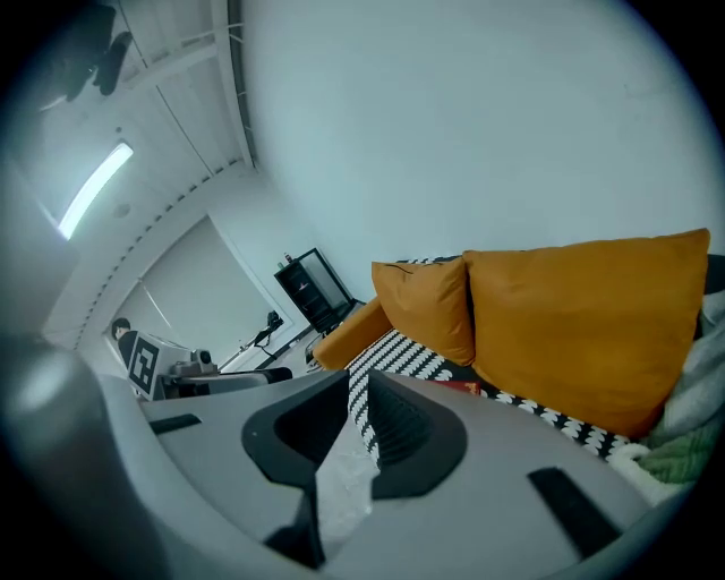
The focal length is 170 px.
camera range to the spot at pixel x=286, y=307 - 2.53 m
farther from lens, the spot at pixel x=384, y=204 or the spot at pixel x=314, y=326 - the spot at pixel x=314, y=326
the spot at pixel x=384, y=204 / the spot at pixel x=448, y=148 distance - 0.40 m
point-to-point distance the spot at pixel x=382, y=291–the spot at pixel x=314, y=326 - 1.86 m
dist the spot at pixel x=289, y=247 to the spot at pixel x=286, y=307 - 0.94 m
